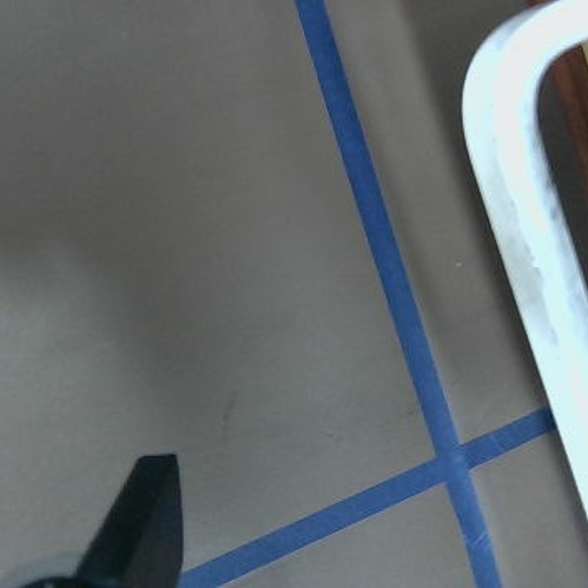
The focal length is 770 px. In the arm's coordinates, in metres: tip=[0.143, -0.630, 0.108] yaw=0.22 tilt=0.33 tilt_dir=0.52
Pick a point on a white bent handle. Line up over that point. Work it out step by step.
White bent handle: pixel (547, 271)
Spot straight below the gripper: (290, 355)
Gap right in the picture ≈ 0.017 m
Gap up in the picture ≈ 0.042 m
Picture right, in the arm's axes = (cos(yaw), sin(yaw)) = (cos(0.22), sin(0.22)) = (0.976, 0.218)
Picture up, in the arm's axes = (-sin(yaw), cos(yaw)) = (-0.218, 0.976)
Move = gap right × picture right + gap up × picture up = 0.017 × (0.976, 0.218) + 0.042 × (-0.218, 0.976) = (0.007, 0.045) m
New position = tip + move = (0.143, -0.630) + (0.007, 0.045) = (0.150, -0.585) m
Distance to move = √(0.007² + 0.045²) = 0.046 m
Lined up already (within 0.02 m)? 0.046 ≥ 0.02, so no
